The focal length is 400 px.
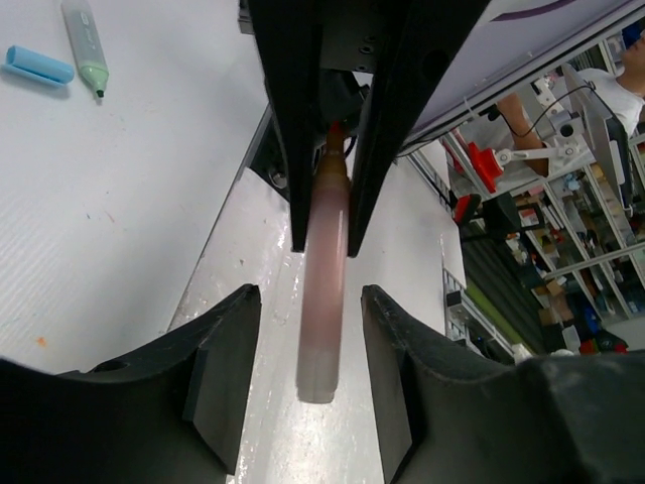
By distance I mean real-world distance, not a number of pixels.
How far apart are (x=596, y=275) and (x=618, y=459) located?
551.8 centimetres

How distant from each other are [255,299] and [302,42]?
86 millimetres

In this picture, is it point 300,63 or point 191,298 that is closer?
point 300,63

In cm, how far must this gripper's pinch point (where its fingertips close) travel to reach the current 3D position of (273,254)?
29.9

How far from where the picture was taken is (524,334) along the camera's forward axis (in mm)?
4199

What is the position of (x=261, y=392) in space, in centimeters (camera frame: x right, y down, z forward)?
(-5.8, 13.2, 35.9)

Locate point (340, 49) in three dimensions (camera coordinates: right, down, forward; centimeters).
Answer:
(0.5, -7.3, 14.4)

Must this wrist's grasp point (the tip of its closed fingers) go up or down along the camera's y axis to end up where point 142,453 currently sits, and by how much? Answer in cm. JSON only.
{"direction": "down", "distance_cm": 1.6}

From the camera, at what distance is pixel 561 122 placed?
79.3cm

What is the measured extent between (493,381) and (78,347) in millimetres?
289

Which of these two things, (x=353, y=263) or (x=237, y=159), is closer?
(x=237, y=159)

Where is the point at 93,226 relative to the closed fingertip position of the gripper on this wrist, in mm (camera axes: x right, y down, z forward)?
(-170, -32, 147)

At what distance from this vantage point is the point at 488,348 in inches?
31.96

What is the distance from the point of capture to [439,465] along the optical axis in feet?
0.200

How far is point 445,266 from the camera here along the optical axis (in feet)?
2.824

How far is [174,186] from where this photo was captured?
1.221ft

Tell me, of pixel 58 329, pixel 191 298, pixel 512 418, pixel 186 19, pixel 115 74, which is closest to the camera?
pixel 512 418

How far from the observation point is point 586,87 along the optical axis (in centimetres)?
70.6

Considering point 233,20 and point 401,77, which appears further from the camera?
point 233,20

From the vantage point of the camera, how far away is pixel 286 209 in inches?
19.47

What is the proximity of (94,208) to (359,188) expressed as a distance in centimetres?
25.4

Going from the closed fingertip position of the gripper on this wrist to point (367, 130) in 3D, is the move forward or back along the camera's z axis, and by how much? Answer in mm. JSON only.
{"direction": "back", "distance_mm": 26}

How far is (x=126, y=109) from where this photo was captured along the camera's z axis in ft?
1.180

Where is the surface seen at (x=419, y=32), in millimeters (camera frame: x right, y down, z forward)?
(24, -54, 98)

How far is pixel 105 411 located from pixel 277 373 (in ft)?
1.141

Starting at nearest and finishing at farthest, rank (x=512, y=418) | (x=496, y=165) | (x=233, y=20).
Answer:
(x=512, y=418) < (x=233, y=20) < (x=496, y=165)

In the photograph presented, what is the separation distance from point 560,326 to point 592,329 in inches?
12.57
